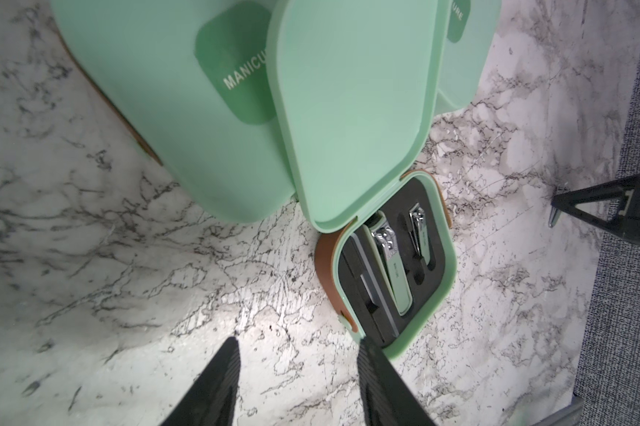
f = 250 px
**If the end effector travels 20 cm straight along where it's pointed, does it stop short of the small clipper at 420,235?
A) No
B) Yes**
A)

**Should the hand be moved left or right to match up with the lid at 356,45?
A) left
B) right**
B)

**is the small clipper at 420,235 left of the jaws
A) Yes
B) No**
B)

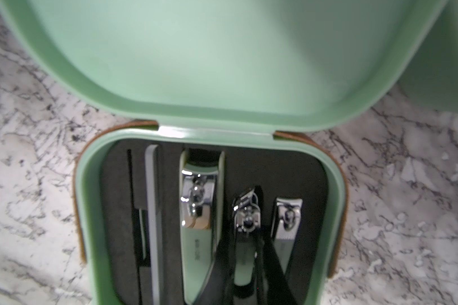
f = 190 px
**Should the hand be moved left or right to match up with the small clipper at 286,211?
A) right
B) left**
A)

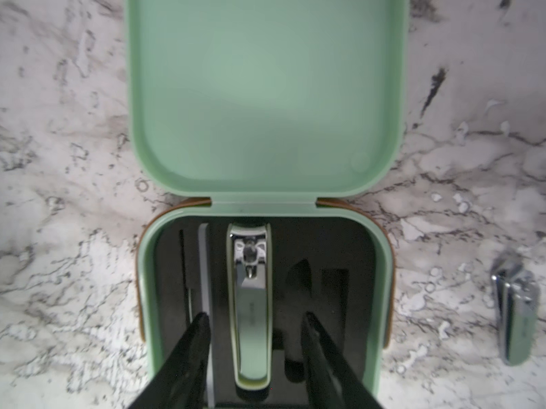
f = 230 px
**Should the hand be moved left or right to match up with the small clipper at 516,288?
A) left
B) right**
B)

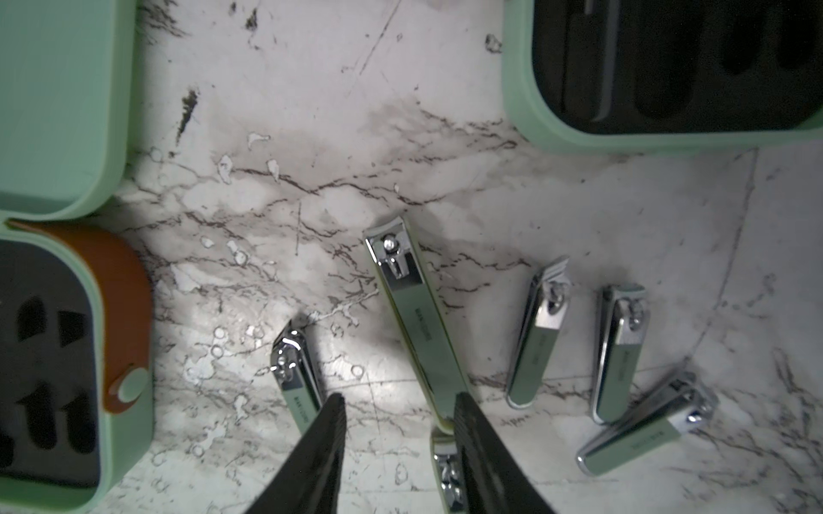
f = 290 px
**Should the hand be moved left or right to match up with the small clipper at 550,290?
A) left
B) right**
B)

